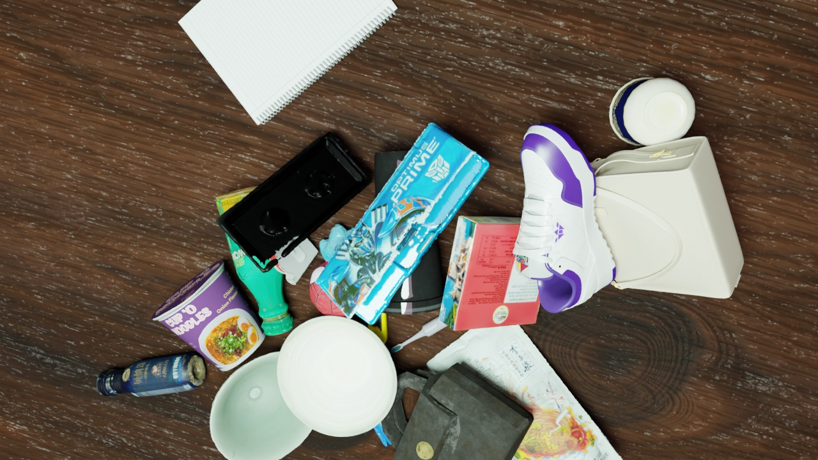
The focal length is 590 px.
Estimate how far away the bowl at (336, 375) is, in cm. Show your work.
Edge pixels: (336, 316), (336, 436)
Actual size ≈ 17.5 cm
Size in the image = 436 - 316 = 120 px
Distance from the camera = focal length × actual size / size in the image = 590 × 17.5 / 120 = 86.0 cm
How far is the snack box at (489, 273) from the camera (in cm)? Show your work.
Edge pixels: (489, 216), (489, 327)
Actual size ≈ 14.5 cm
Size in the image = 327 - 216 = 111 px
Distance from the camera = focal length × actual size / size in the image = 590 × 14.5 / 111 = 77.1 cm
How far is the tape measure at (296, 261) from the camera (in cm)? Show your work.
Edge pixels: (279, 272), (311, 242)
Actual size ≈ 6.1 cm
Size in the image = √((311 - 279)² + (272 - 242)²) = 44 px
Distance from the camera = focal length × actual size / size in the image = 590 × 6.1 / 44 = 81.8 cm
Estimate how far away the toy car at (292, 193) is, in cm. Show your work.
Edge pixels: (239, 246), (351, 155)
Actual size ≈ 19.1 cm
Size in the image = √((351 - 239)² + (246 - 155)²) = 144 px
Distance from the camera = focal length × actual size / size in the image = 590 × 19.1 / 144 = 78.3 cm
